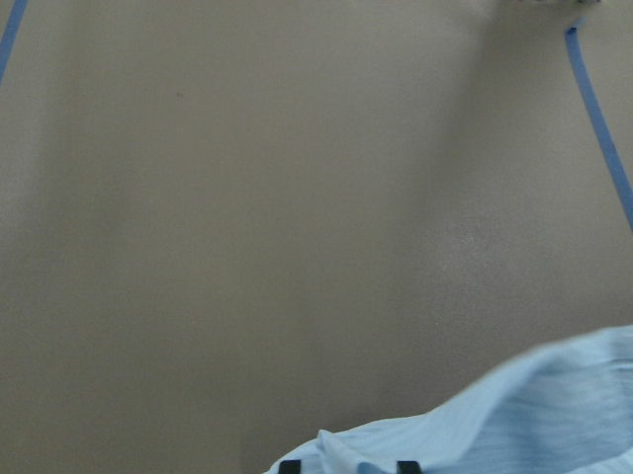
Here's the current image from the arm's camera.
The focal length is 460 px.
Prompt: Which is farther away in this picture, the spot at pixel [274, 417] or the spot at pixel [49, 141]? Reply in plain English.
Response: The more distant is the spot at pixel [49, 141].

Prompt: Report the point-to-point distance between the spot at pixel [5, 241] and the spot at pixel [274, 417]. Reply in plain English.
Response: Roughly 7 inches.

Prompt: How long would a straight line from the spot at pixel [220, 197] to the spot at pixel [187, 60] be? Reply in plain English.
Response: Estimated: 4 inches.

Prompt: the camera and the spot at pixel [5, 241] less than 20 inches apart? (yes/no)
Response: yes

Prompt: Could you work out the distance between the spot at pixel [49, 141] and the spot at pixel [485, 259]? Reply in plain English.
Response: Best guess: 11 inches.

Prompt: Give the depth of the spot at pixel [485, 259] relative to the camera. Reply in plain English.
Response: The depth is 10 inches.

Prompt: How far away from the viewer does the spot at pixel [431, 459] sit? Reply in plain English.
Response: Approximately 8 inches.

